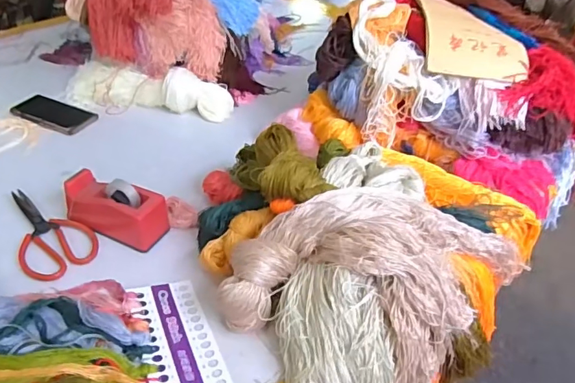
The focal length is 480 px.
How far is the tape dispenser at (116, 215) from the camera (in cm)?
69.1
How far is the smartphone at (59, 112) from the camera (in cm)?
92.8
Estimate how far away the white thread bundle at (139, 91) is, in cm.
95.8
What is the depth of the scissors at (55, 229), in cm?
70.2
